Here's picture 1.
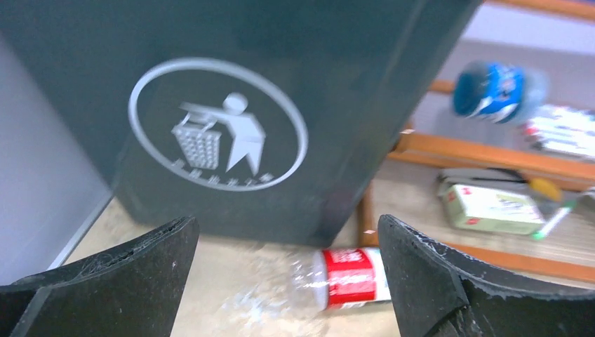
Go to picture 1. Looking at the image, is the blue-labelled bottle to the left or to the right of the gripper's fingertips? right
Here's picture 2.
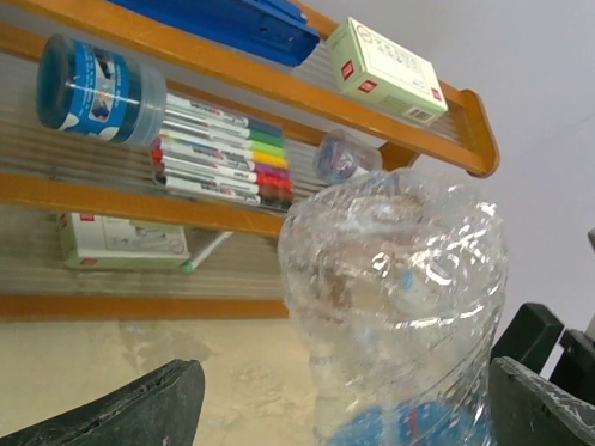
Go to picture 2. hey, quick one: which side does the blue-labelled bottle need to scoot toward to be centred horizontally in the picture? right
